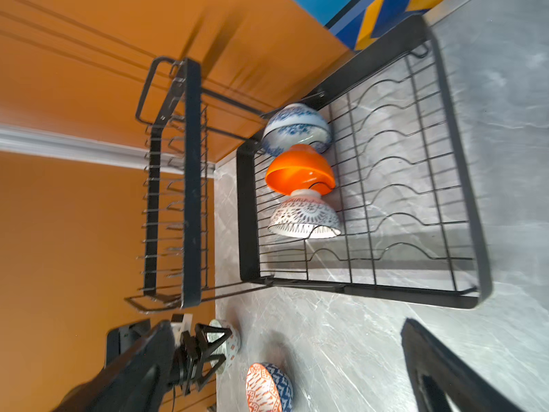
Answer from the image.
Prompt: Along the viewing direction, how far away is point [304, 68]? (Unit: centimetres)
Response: Roughly 41.3 centimetres

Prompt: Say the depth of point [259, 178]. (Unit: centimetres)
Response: Roughly 57.9 centimetres

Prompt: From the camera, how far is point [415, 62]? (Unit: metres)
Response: Roughly 0.292 metres

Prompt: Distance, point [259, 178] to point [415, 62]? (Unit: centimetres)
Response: Roughly 38.1 centimetres

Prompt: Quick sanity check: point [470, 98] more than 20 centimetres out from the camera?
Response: Yes

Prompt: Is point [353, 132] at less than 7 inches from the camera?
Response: No

